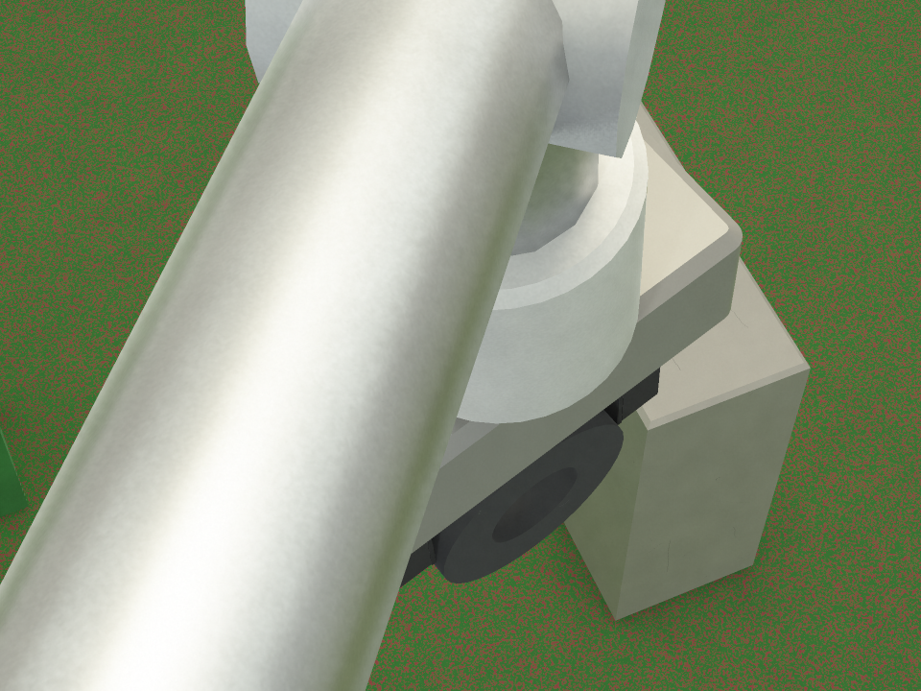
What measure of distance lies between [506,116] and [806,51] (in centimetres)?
176.4

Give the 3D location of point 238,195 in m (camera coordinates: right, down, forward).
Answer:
(-0.030, -0.021, 0.262)

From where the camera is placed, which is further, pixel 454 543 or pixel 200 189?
pixel 200 189

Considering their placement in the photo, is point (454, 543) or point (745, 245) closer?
point (454, 543)

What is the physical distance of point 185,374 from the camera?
235mm

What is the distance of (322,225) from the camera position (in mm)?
254

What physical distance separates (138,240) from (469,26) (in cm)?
159.8

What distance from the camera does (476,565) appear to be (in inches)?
22.25

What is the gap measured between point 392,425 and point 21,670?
5.8 centimetres

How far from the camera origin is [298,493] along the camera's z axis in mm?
226

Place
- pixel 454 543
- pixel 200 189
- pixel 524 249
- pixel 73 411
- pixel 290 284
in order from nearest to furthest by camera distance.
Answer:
1. pixel 290 284
2. pixel 524 249
3. pixel 454 543
4. pixel 73 411
5. pixel 200 189

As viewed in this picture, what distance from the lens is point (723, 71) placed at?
1976 mm

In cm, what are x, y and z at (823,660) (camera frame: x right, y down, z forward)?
(30.7, 26.6, 161.8)

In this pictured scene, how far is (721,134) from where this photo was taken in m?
1.930

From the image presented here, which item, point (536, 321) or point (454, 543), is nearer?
point (536, 321)

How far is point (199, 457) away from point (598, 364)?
216 mm

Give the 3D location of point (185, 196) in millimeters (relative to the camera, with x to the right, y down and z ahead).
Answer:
(-270, -147, 1884)

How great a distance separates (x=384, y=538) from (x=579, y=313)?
0.568ft

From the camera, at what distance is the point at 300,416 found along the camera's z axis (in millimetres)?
232

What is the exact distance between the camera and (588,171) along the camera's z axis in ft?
1.256

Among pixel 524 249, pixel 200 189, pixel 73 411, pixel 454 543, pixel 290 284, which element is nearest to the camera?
pixel 290 284

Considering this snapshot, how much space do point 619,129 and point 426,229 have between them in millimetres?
73

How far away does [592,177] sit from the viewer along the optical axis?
15.27 inches
